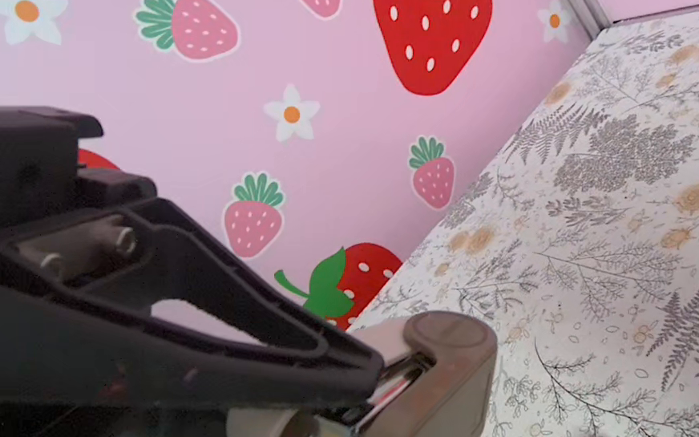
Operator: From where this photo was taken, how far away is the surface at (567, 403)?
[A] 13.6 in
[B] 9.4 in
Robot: [A] 13.6 in
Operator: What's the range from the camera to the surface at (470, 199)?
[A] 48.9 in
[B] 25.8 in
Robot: [B] 25.8 in
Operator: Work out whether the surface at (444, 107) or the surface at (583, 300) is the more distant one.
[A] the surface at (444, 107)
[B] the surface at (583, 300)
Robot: [A] the surface at (444, 107)
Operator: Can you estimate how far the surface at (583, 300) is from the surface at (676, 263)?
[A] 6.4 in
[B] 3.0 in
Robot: [B] 3.0 in
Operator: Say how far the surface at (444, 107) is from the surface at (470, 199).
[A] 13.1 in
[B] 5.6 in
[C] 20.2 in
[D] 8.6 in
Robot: [B] 5.6 in
